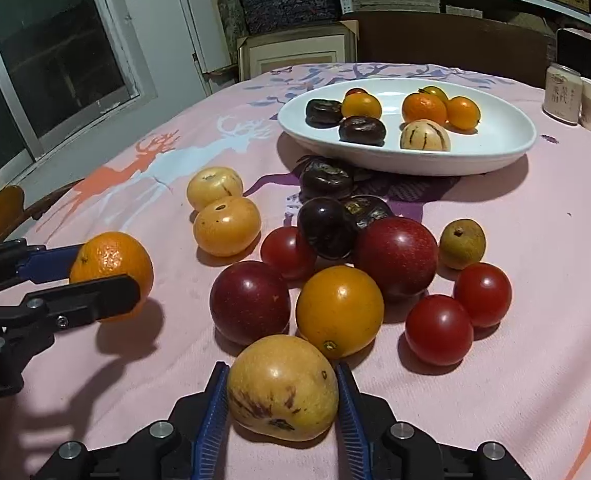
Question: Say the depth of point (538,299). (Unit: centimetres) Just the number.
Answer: 13.1

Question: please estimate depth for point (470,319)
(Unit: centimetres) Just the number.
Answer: 12.0

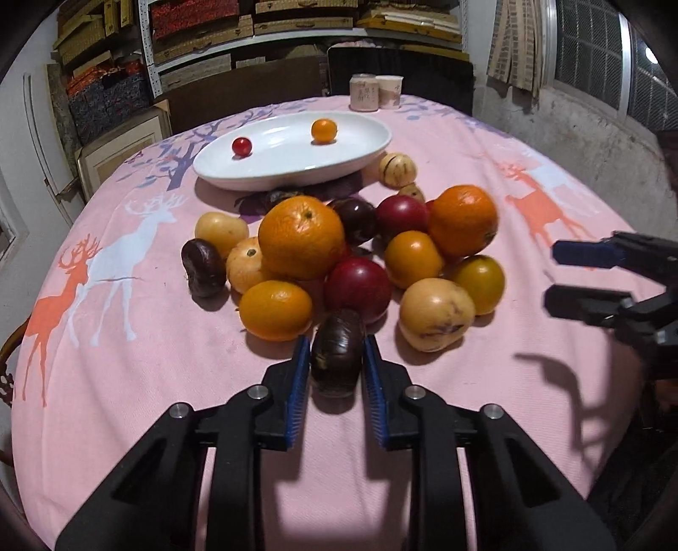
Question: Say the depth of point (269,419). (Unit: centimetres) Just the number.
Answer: 6.8

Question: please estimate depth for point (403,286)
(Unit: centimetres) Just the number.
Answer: 15.4

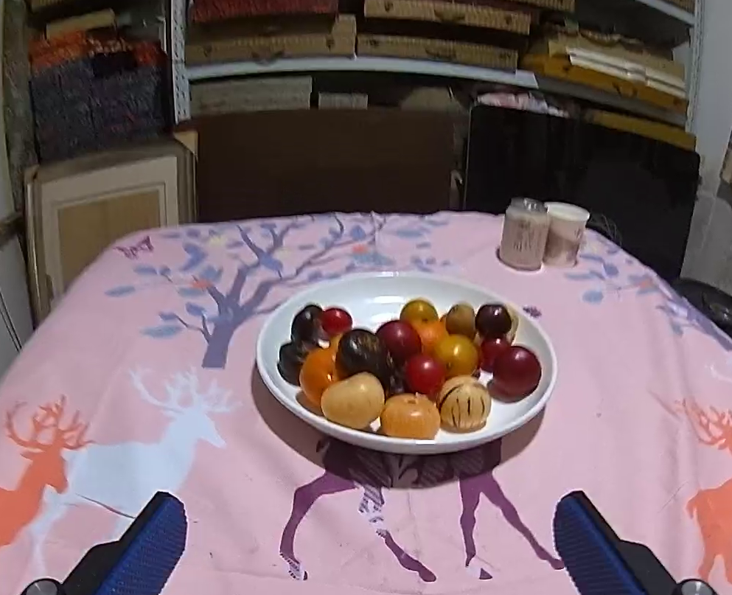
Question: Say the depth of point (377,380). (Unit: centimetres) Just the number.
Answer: 30.3

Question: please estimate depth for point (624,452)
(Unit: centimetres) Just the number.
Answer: 30.8

